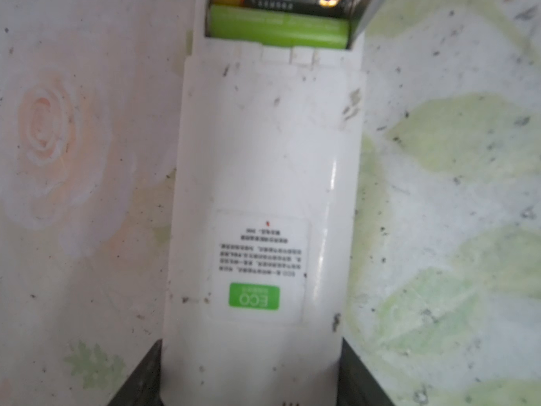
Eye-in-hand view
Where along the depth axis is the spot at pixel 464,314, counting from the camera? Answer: I'd estimate 9 cm.
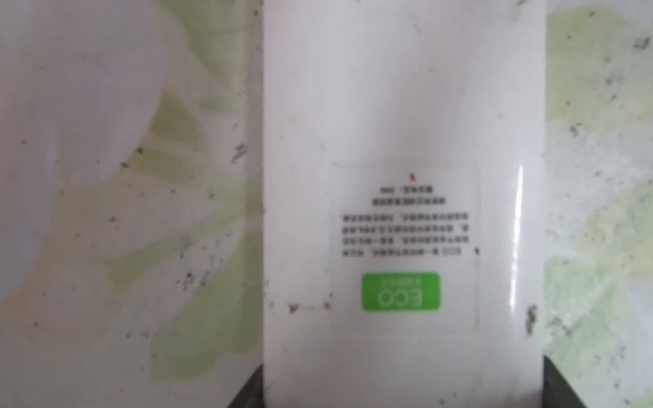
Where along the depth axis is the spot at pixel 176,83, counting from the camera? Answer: I'd estimate 10 cm.
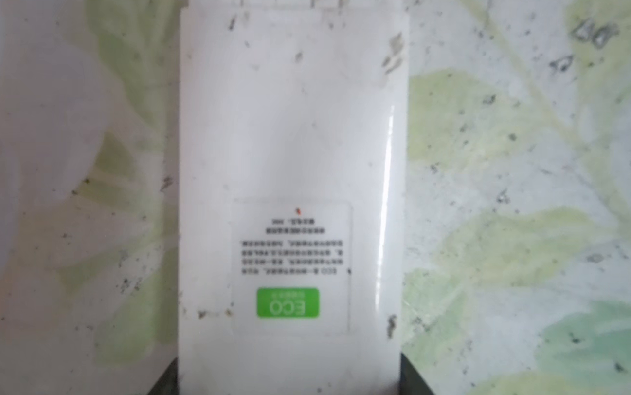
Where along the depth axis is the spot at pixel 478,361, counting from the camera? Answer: I'd estimate 10 cm.
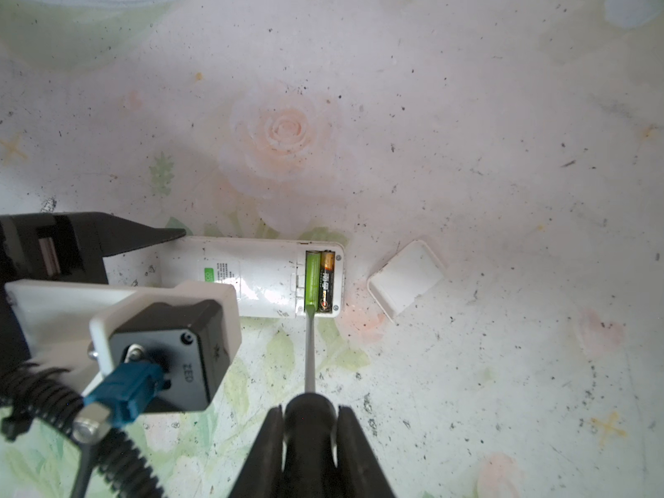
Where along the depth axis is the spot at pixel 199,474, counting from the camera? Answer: I'd estimate 21 cm.
